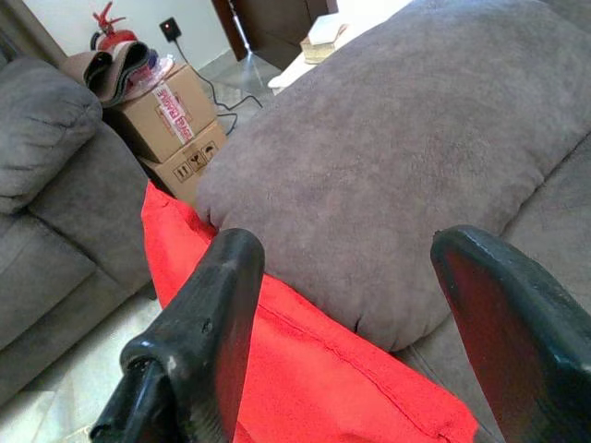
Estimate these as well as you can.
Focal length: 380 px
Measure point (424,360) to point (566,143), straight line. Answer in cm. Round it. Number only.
27

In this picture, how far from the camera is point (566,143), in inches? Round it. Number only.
15

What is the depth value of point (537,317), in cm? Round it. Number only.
6

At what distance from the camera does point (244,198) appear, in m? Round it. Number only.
0.33

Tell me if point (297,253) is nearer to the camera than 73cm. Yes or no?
Yes

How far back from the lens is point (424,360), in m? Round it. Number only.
0.33

